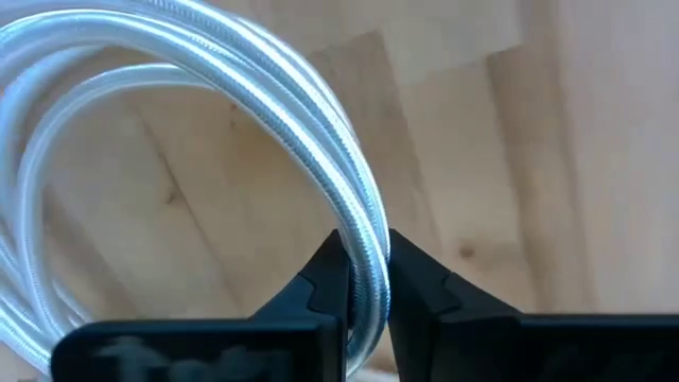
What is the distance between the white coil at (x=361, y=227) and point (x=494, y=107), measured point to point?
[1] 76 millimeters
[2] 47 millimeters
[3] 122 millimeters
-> 1
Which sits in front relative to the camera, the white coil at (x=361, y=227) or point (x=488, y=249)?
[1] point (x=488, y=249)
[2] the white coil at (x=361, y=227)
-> 2
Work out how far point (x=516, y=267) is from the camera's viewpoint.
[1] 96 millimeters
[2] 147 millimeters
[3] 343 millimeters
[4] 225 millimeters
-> 2
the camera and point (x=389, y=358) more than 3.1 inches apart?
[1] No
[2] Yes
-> 2
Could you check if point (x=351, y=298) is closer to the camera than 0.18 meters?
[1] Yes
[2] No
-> 1
